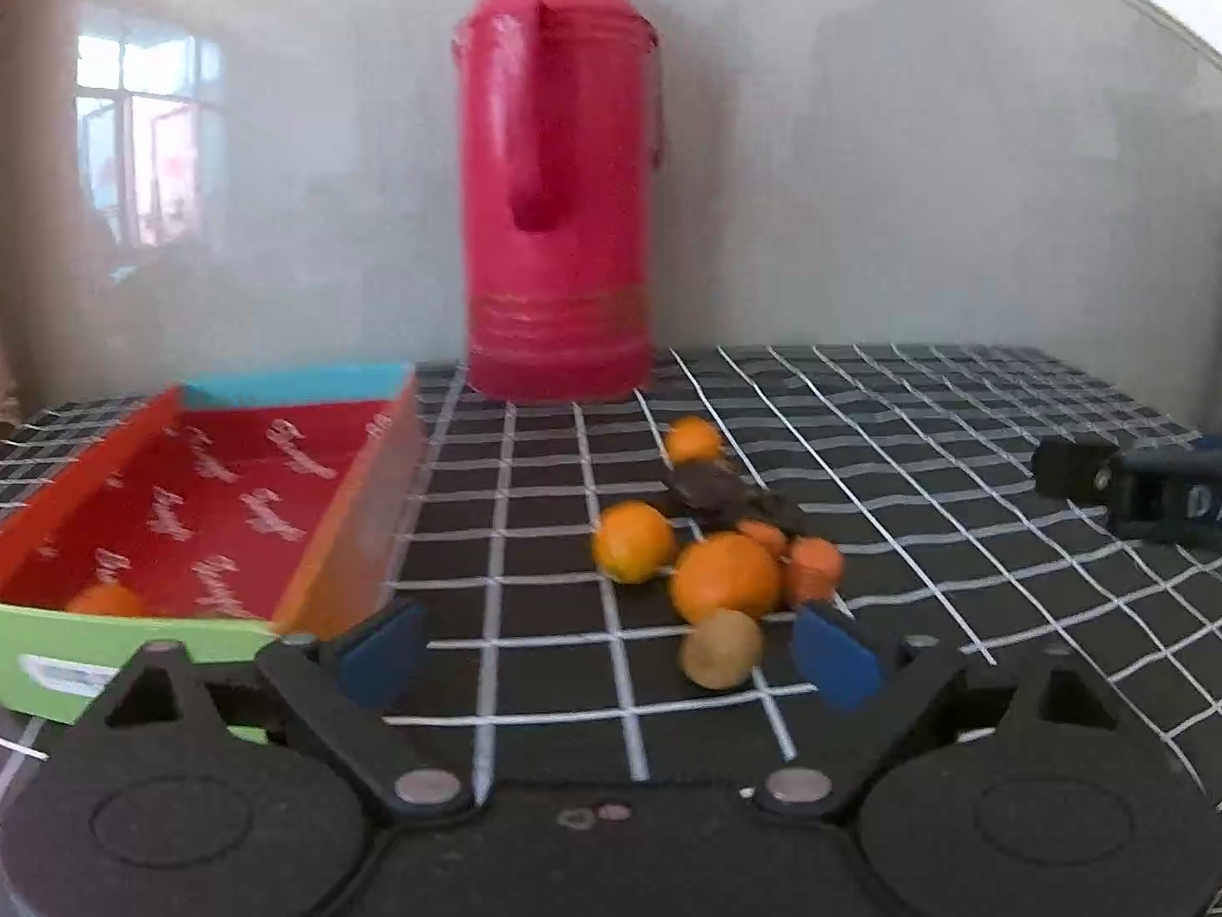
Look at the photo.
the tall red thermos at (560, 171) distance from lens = 0.39 metres
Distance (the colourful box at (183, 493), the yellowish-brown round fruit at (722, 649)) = 0.33 metres
